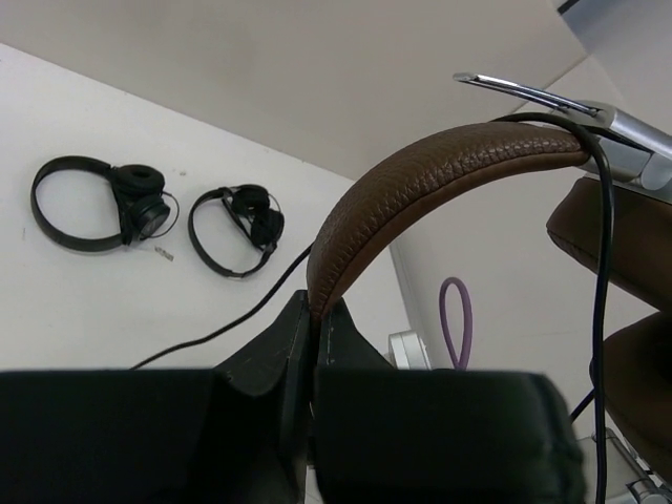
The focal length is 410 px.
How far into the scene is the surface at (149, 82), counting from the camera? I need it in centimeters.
70.5 centimeters
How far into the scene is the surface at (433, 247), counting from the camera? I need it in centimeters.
104.5 centimeters
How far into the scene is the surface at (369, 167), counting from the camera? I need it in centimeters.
102.6 centimeters
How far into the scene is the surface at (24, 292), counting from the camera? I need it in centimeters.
48.1 centimeters
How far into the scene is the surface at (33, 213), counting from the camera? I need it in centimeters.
52.0 centimeters
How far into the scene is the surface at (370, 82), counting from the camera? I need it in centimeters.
78.4 centimeters
